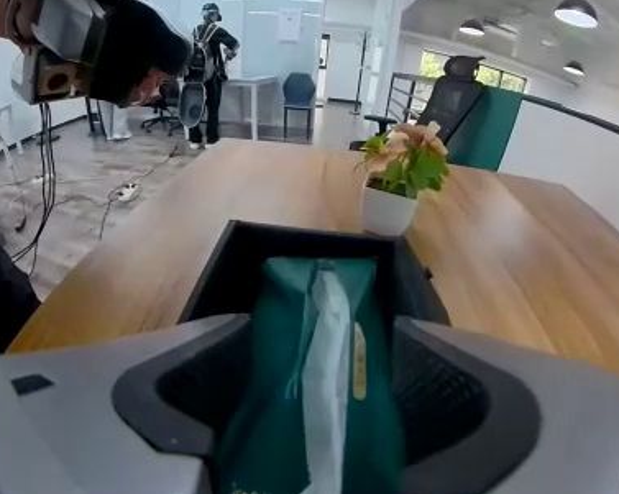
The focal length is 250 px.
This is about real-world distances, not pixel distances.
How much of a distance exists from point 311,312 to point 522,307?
27.2cm

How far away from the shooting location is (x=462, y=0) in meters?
2.962

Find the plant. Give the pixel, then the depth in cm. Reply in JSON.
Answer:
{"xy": [401, 178], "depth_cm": 26.1}

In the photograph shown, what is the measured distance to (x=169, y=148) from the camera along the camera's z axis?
8.287 ft

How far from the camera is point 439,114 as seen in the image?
1287 millimetres

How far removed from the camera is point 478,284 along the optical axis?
26.6 centimetres

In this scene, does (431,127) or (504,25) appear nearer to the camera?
(431,127)

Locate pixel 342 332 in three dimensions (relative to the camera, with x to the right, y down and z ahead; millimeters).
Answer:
(16, 42, 121)

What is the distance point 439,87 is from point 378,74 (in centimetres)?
228.7

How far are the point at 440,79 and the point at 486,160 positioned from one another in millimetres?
774

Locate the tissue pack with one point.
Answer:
(279,440)

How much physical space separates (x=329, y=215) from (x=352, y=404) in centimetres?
27.9

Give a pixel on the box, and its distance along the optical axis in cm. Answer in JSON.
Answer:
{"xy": [279, 250], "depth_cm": 18.1}

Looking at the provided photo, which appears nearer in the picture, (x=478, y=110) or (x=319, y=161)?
(x=319, y=161)

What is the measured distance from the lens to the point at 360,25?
11.184 ft

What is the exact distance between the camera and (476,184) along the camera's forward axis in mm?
478

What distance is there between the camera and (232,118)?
3429 millimetres

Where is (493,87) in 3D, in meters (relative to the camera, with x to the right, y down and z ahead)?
(0.924, -0.758, 0.875)

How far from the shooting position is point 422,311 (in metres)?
0.139

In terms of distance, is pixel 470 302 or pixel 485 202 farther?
pixel 485 202
